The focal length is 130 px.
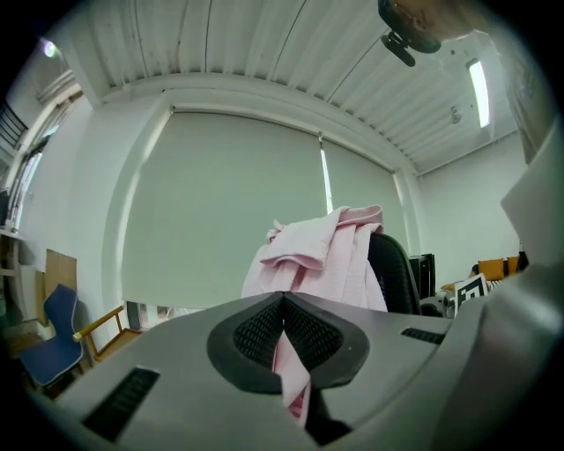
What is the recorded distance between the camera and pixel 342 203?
1.38 metres

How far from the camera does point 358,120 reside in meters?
1.46

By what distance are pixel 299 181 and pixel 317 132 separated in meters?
0.83

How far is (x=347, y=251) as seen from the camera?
141 millimetres

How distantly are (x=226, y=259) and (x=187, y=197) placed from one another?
1.824 feet

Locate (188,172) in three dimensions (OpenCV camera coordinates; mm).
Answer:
(-760, -435, 900)

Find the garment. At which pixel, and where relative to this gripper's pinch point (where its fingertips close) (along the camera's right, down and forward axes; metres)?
(322, 252), offset (0.040, -0.022, 0.042)

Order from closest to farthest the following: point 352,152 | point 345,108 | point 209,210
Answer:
point 209,210
point 345,108
point 352,152

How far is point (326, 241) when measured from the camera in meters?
0.16

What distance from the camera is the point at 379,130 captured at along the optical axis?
1600 mm

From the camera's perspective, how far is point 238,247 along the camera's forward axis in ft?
3.08

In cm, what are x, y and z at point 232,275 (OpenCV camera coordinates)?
(-35.9, 35.4, 88.5)

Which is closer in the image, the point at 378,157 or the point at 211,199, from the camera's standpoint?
the point at 211,199

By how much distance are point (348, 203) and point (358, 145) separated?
100.0cm

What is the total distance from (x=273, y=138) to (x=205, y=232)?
112.9cm

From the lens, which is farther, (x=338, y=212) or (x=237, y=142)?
(x=237, y=142)

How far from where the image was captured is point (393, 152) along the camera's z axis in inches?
71.89

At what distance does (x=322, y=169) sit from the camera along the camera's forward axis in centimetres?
137.7
